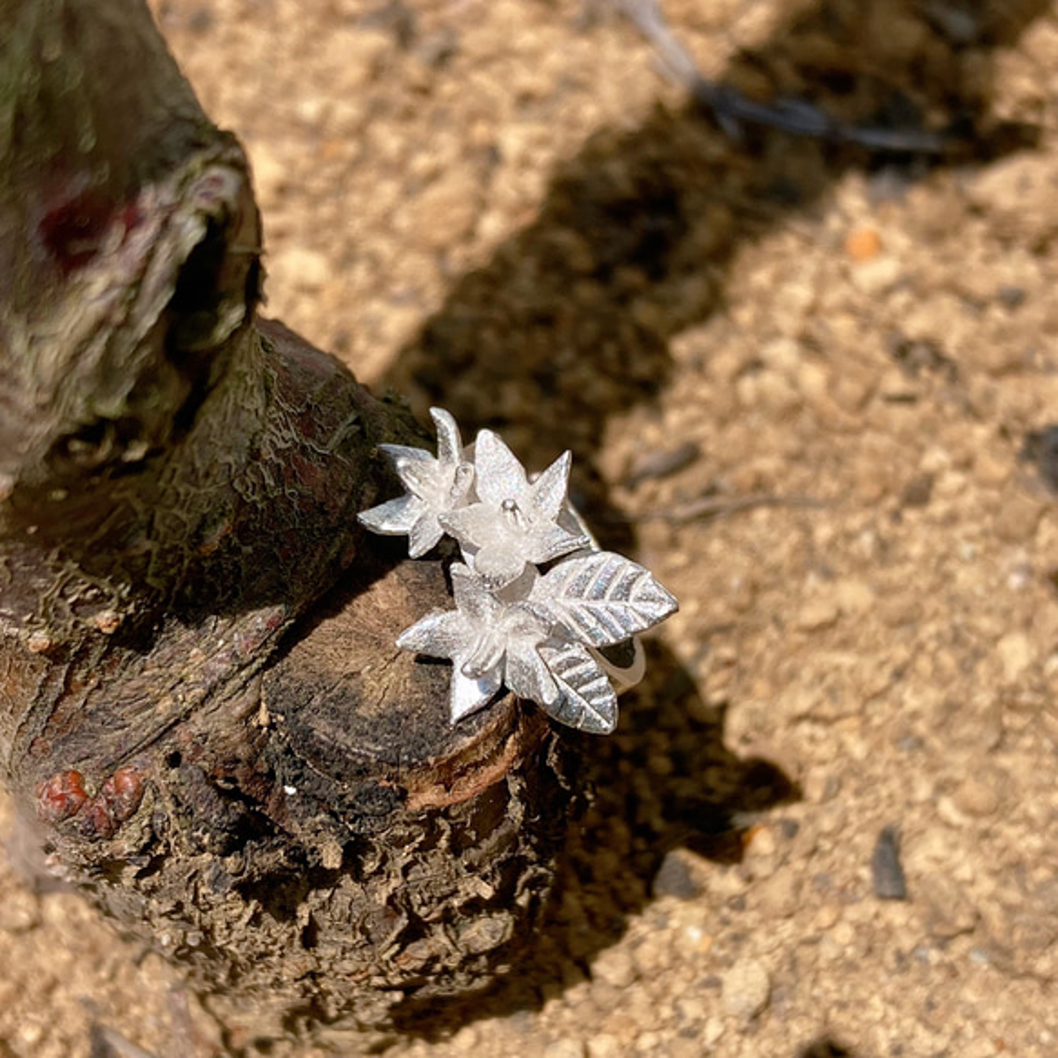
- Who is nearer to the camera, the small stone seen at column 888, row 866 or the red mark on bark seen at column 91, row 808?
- I'd say the red mark on bark.
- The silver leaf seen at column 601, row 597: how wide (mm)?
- About 8mm across.
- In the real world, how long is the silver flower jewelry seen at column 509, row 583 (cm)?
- Probably 3.0cm.
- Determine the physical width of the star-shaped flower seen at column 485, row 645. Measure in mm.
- My estimate is 13mm.
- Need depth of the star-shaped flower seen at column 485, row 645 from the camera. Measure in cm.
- I'd estimate 15.7cm.
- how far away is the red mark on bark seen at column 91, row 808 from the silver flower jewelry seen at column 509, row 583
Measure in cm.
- Close to 3.9cm.
